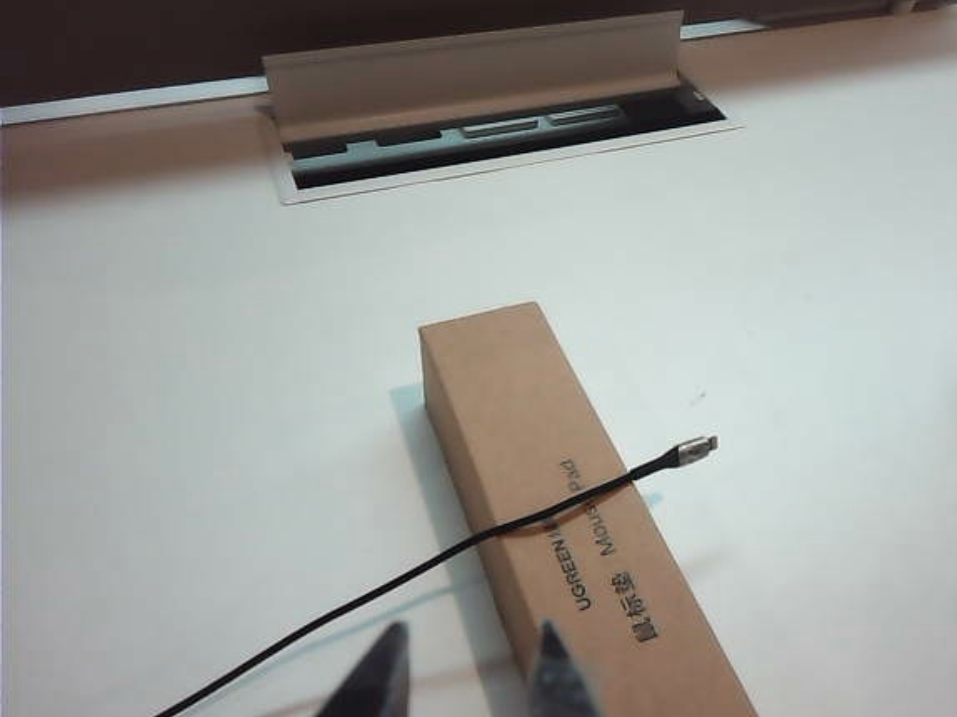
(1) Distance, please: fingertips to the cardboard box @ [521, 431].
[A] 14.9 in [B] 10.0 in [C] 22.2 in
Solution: B
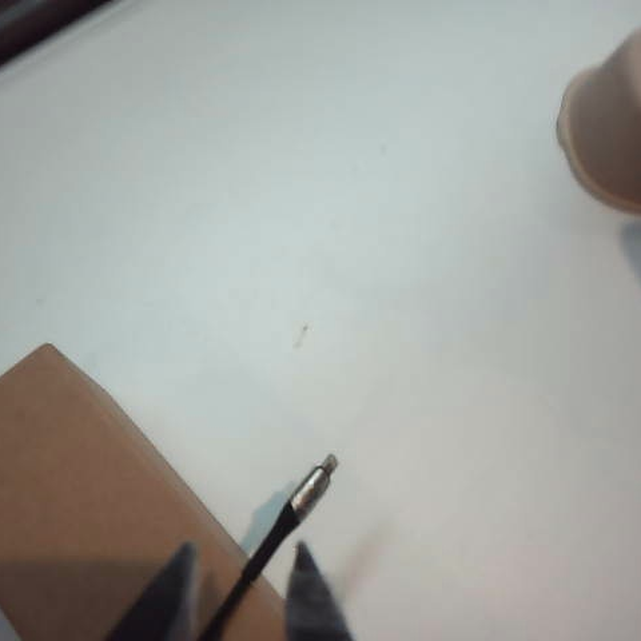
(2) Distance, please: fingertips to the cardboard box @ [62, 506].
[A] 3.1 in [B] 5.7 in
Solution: B
